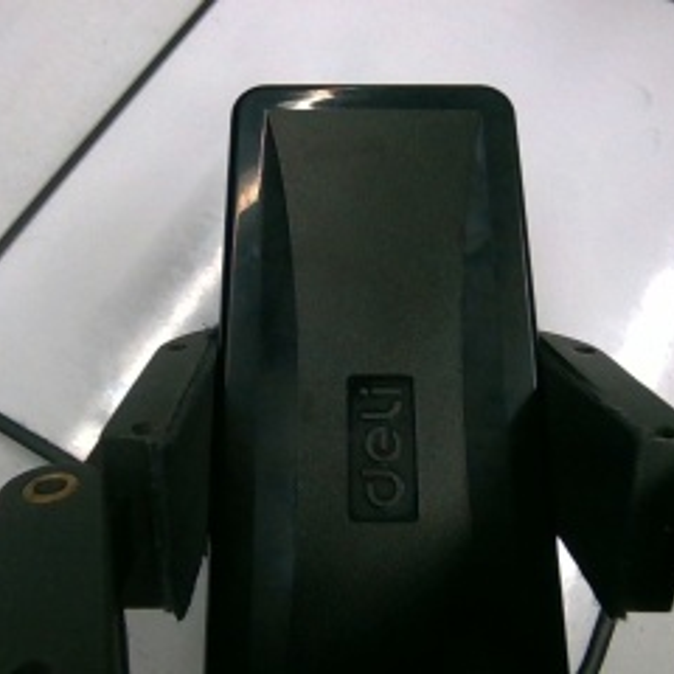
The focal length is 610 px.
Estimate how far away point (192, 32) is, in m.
0.174
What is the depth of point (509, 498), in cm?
8.0
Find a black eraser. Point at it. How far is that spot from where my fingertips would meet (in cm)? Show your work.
Where the fingertips would meet: pixel (372, 377), depth: about 11.4 cm
Black eraser: pixel (377, 380), depth: about 8.2 cm
Ahead = object depth - fingertip depth = 8.2 - 11.4 = -3.2 cm
Right of the fingertips: about -0.2 cm
Down from the fingertips: about -0.2 cm
Total distance = sqrt(ahead^2 + right^2 + down^2) = sqrt((-3.2)^2 + (-0.2)^2 + (-0.2)^2) = 3.2 cm
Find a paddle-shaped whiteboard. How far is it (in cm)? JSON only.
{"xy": [74, 212], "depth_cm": 15.3}
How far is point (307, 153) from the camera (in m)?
0.091
